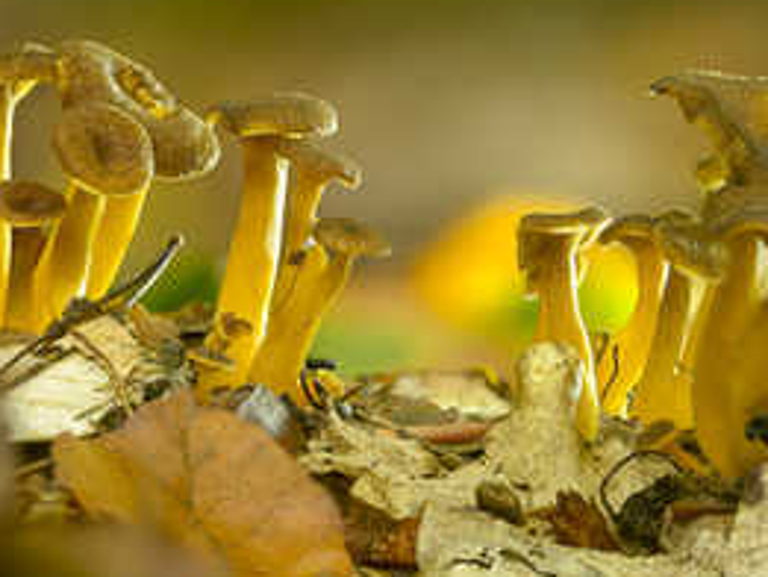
**Say the depth of the curled dead leaf at pixel x=213, y=498. No need to be exact. Spell it out.**
Two hundred eighty-six millimetres.

